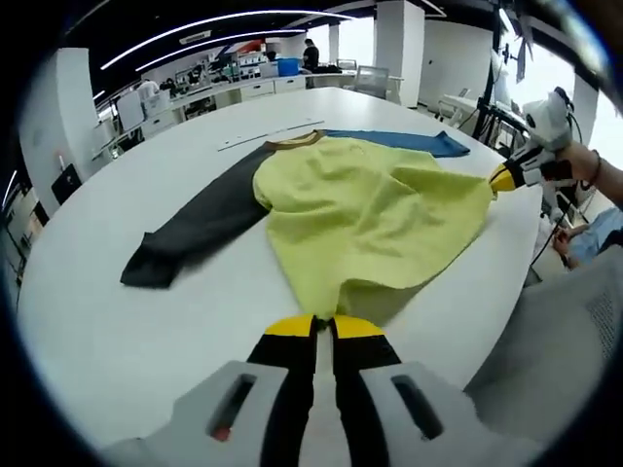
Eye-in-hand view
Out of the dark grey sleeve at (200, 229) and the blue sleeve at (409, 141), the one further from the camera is the blue sleeve.
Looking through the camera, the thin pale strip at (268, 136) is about 45.0 cm away.
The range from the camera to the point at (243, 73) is 398.4 cm.
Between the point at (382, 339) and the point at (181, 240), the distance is 23.7 cm.
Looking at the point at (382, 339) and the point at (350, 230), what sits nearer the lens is the point at (382, 339).
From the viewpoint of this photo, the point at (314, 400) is 11.7 cm away.
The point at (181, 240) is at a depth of 20.8 cm.
